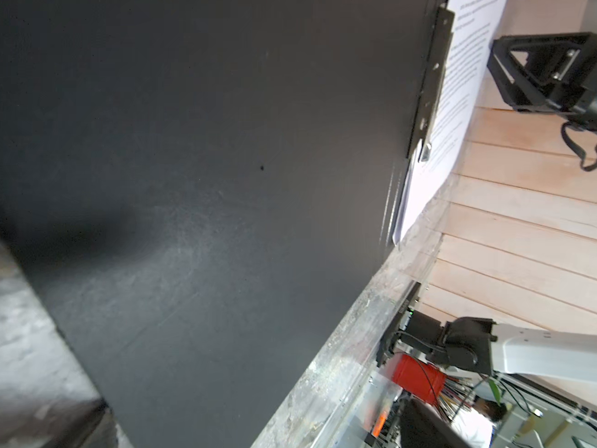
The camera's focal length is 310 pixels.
Prompt: What lateral correction lines the TCP up with the black cover @ 167,111 (cm)? Round it. Count right as positive.
Response: -2

Prompt: Work out how far the black cover @ 167,111 is from the camera's viewpoint. I need it in cm. Round it.
Response: 7

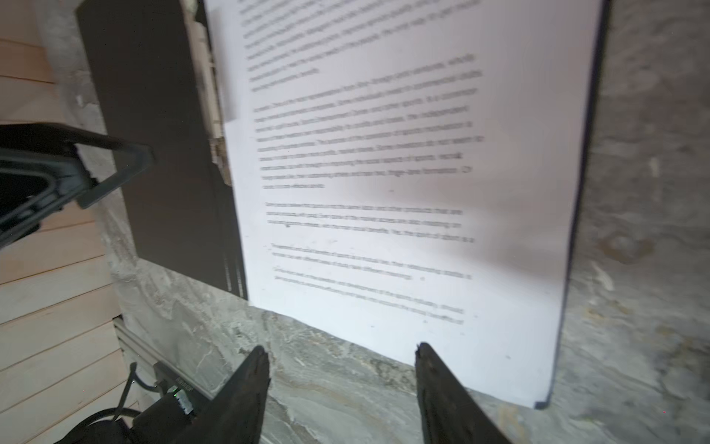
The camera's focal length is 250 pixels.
Prompt: What lateral correction lines the TCP up with the paper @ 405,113 (cm)? Round it. Positive means right.
Response: 4

Prompt: Work out how far the paper is from the camera's viewpoint. I need it in cm. Round it.
Response: 13

